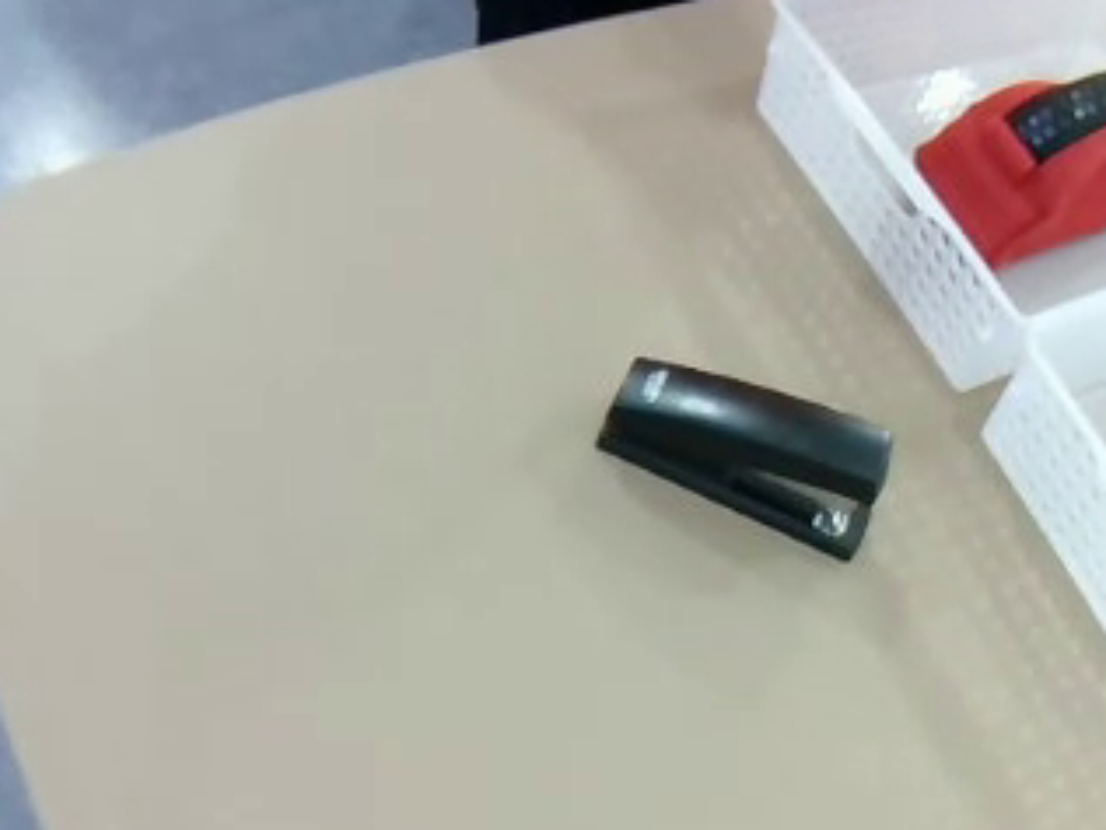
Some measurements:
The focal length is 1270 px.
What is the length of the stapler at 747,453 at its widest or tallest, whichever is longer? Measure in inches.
My estimate is 4.4 in.
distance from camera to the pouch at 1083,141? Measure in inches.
The camera is 21.1 in from the pouch at 1083,141.
